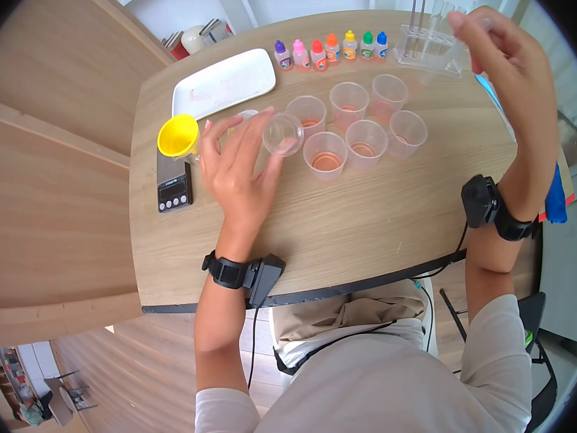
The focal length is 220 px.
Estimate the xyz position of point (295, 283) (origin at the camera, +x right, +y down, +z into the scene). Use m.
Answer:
(0.010, 0.095, 0.310)

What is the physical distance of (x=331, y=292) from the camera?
11.81 inches

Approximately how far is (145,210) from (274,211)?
0.845 ft

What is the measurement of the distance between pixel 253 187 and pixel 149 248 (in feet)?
0.930

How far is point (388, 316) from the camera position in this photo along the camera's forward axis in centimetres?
40.8

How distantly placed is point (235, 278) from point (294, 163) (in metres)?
0.187

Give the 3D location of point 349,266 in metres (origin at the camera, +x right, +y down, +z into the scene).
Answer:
(0.087, 0.070, 0.298)

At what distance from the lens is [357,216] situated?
0.302m

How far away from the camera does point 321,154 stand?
0.309 meters

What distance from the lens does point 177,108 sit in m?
0.366

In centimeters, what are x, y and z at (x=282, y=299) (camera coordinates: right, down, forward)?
(-0.8, 12.1, 30.6)

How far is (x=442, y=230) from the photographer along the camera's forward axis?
272mm

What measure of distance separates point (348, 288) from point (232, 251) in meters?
0.169

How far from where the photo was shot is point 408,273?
284 mm

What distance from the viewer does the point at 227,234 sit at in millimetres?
252

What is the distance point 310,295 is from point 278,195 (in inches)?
6.07

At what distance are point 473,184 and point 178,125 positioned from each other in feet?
1.173

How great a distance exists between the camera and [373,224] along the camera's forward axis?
296 millimetres
